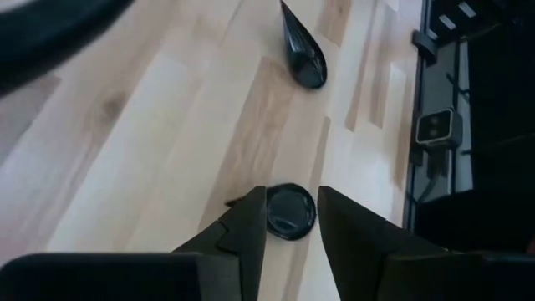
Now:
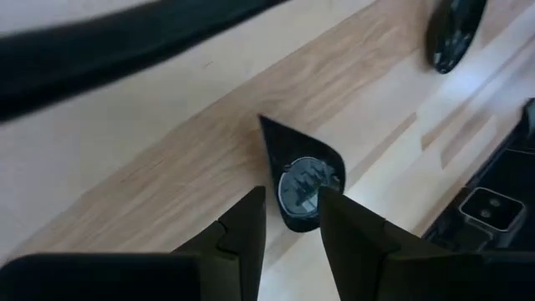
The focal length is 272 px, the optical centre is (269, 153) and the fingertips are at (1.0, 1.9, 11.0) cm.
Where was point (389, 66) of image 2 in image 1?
[285, 112]
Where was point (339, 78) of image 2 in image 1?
[260, 144]
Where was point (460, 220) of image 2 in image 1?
[424, 147]
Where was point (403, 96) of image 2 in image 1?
[309, 117]
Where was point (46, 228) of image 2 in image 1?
out of view
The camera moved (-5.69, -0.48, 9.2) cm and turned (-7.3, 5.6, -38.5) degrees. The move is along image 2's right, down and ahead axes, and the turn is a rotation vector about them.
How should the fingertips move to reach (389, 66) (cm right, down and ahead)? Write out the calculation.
Same point in image 1: (285, 112)
Lens distortion: small
Corrected for the turn = (285, 112) rotated by (7.3, -5.6, 38.5) degrees = (294, 89)
Shift in x = 294 - 389 = -95 px
Pixels from centre = 294 - 269 = 25 px
Depth = (focal length * move right - pixels from centre * move ahead) / shift = (272 * (-5.69) - 25 * 9.2) / (-95) = (-1547.68 - 230) / (-95) = -1777.68 / (-95) = 18.7 cm
Right of the camera ≈ 8.4 cm
Down from the camera ≈ -6.0 cm
Offset = (right, down, depth) - fingertips = (8.4, -6.0, 18.7) - (1.0, 1.9, 11.0) = (7.4, -7.9, 7.7) cm
Would the fingertips close on that exact spot? no
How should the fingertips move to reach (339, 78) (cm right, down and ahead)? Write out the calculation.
Same point in image 1: (260, 144)
Lens distortion: small
Corrected for the turn = (260, 144) rotated by (7.3, -5.6, 38.5) degrees = (254, 99)
Shift in x = 254 - 339 = -85 px
Pixels from centre = 254 - 269 = -15 px
Depth = (focal length * move right - pixels from centre * move ahead) / shift = (272 * (-5.69) - (-15) * 9.2) / (-85) = (-1547.68 - (-138)) / (-85) = -1409.68 / (-85) = 16.6 cm
Right of the camera = (x - centre x) * depth / focal length = (339 - 269) * 16.6 / 272 = 4.3 cm
Down from the camera = (y - centre y) * depth / focal length = (78 - 153) * 16.6 / 272 = -4.6 cm
Offset = (right, down, depth) - fingertips = (4.3, -4.6, 16.6) - (1.0, 1.9, 11.0) = (3.3, -6.5, 5.6) cm
Would the fingertips close on that exact spot? no
